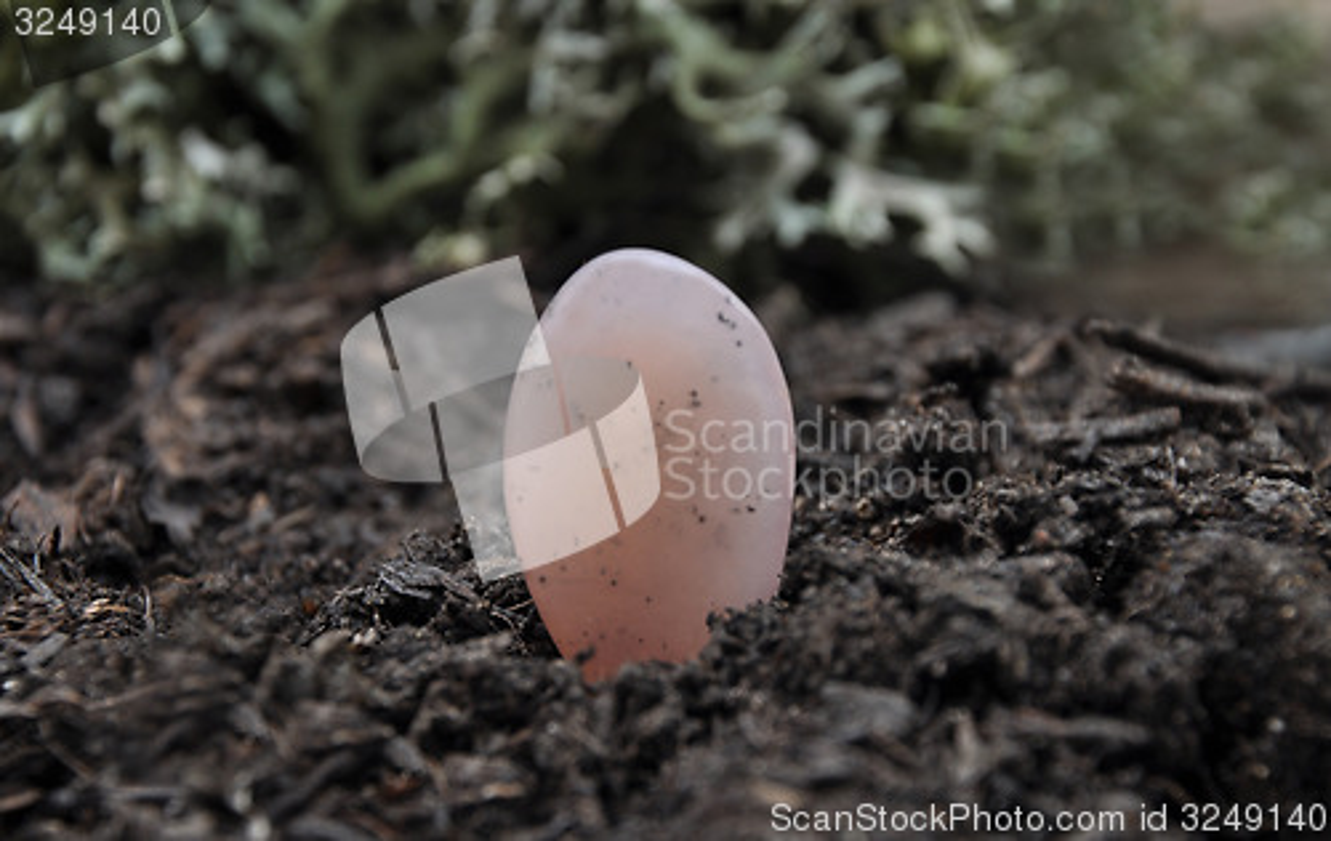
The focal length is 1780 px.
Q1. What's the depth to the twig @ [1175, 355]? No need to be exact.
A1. Somewhere near 13 cm.

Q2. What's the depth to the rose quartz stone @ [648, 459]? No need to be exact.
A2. Somewhere near 10 cm.

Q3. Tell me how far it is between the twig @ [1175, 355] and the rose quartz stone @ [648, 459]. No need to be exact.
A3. Straight line: 5 cm.

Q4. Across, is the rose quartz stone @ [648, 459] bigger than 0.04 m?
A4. no

